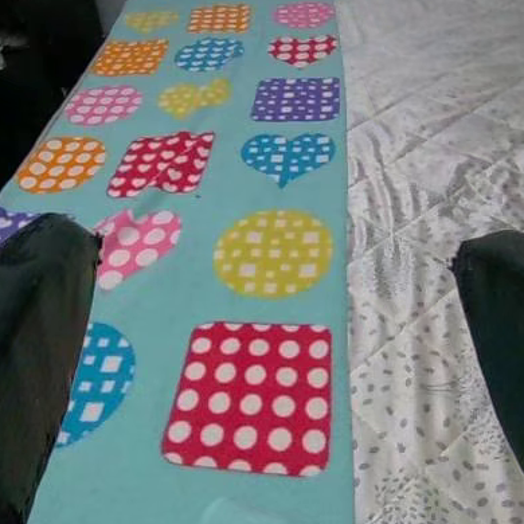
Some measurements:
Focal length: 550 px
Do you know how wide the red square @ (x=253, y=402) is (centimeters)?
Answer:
13.1 cm
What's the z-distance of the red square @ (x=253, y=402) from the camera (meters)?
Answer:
0.459 m
